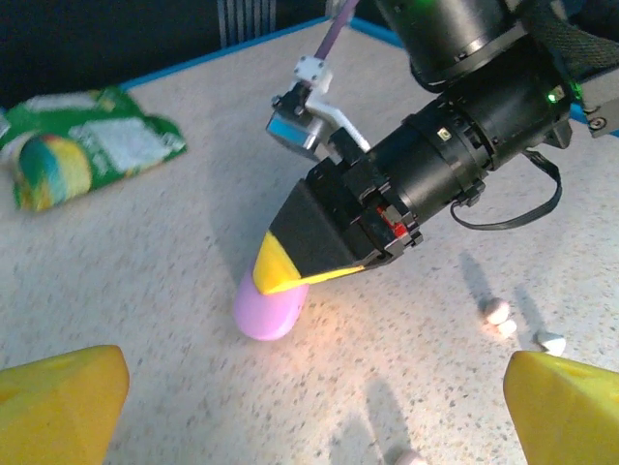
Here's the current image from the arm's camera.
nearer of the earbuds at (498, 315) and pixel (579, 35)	Pixel (579, 35).
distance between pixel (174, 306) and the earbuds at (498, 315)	238 millimeters.
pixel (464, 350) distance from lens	269 millimeters.
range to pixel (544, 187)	411 millimeters.
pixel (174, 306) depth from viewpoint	269 millimeters.
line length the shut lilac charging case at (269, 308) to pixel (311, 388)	59 millimeters.
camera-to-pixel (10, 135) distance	307 millimeters.
